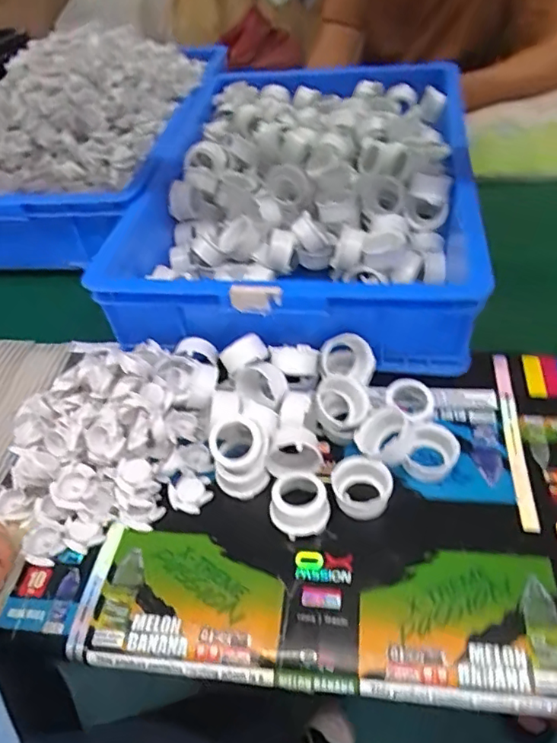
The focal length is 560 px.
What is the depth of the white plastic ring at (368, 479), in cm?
51.1
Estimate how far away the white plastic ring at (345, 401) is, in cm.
55.0
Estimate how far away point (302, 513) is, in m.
0.488
